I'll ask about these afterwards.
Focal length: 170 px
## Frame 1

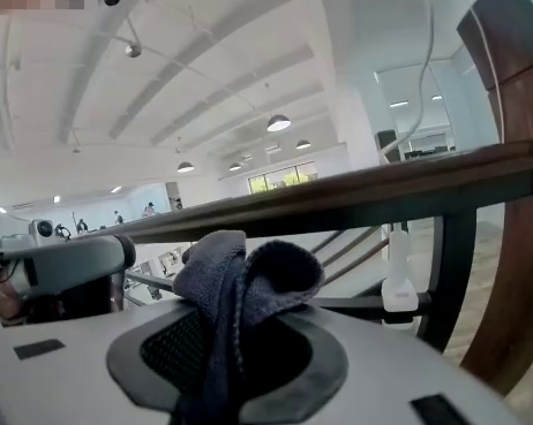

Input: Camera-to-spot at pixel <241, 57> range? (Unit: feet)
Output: 8.9 feet.
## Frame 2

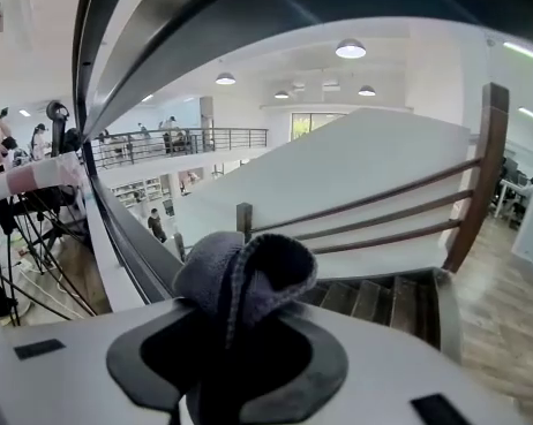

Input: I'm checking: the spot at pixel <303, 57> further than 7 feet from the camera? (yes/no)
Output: Yes.
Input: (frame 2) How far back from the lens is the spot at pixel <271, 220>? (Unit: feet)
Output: 6.4 feet.
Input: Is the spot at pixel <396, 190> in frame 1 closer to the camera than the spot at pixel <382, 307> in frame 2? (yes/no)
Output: Yes.
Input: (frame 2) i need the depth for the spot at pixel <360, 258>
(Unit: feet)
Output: 4.7 feet.
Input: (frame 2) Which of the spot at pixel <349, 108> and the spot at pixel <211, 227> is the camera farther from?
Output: The spot at pixel <349, 108>.
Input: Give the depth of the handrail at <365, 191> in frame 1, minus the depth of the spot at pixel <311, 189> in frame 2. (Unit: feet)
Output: -4.5 feet.
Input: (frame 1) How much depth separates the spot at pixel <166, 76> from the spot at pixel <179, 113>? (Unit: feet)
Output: 4.5 feet.
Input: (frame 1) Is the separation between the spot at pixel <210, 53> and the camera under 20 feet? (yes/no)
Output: Yes.
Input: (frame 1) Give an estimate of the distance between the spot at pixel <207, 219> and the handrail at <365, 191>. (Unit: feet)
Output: 0.9 feet.
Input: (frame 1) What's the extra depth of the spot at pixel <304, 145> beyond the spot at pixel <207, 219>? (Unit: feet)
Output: 18.3 feet.
